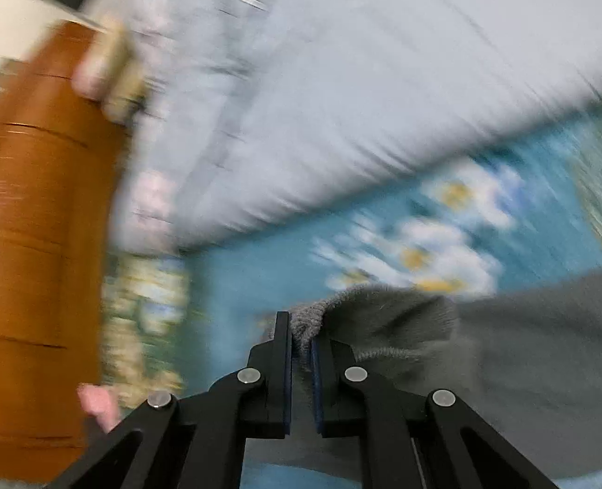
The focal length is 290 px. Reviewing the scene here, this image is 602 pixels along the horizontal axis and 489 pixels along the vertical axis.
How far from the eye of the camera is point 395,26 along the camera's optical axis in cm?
27.6

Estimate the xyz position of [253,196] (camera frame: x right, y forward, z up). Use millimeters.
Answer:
(-56, 333, 57)

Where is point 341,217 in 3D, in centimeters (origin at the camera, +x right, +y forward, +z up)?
(4.5, 31.4, 2.9)

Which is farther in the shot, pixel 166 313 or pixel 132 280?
pixel 132 280

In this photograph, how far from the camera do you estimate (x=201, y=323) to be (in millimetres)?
407

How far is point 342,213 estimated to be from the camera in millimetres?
315

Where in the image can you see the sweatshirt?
[390, 317]

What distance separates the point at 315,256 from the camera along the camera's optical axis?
32.3 centimetres

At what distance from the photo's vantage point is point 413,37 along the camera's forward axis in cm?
25.8

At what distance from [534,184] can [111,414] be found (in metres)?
0.92

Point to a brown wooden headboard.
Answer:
(17, 251)

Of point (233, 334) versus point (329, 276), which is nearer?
point (329, 276)

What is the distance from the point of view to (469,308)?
0.20 meters

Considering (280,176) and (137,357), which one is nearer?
(280,176)

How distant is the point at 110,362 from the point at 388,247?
28.54 inches

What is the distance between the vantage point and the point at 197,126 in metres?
0.42

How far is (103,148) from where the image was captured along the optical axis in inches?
31.56

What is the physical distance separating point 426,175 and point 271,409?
0.861 ft

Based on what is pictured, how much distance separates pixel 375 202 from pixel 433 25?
0.24 m
